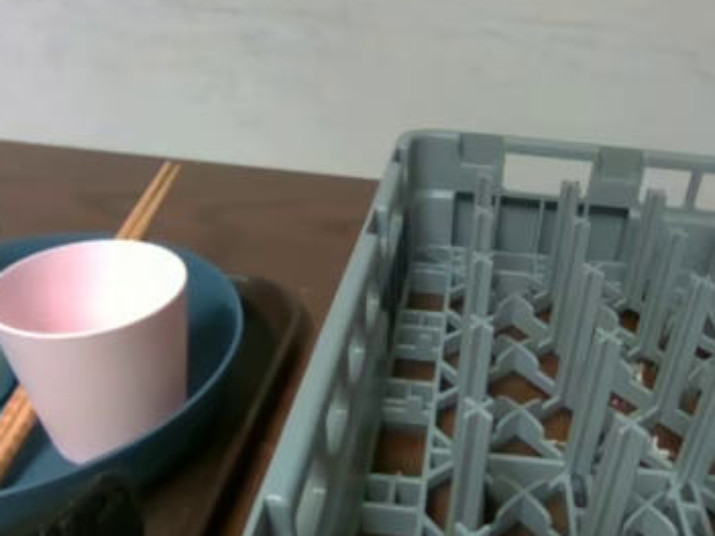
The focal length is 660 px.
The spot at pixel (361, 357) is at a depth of 0.279 m.
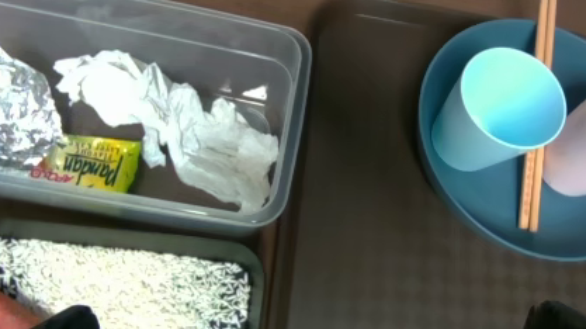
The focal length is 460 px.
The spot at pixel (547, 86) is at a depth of 0.315 m.
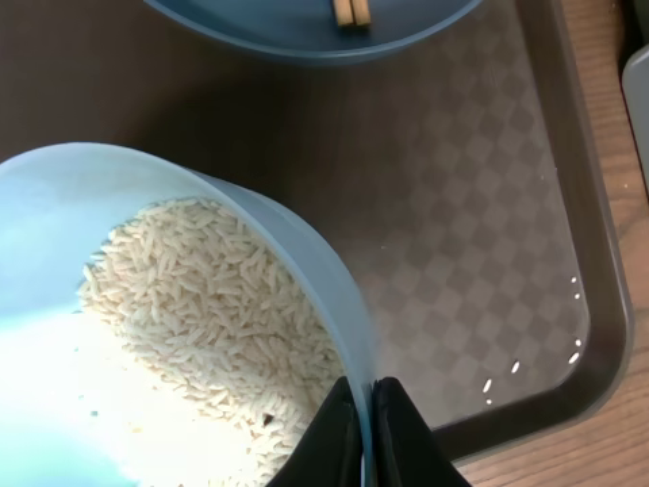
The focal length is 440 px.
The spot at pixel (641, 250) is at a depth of 0.223 m.
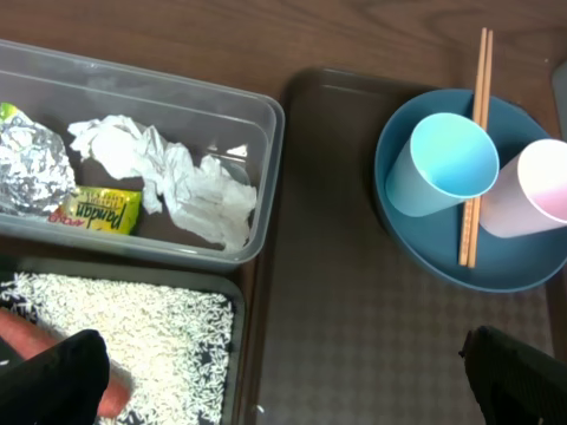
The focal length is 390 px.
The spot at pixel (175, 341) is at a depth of 0.315 m.
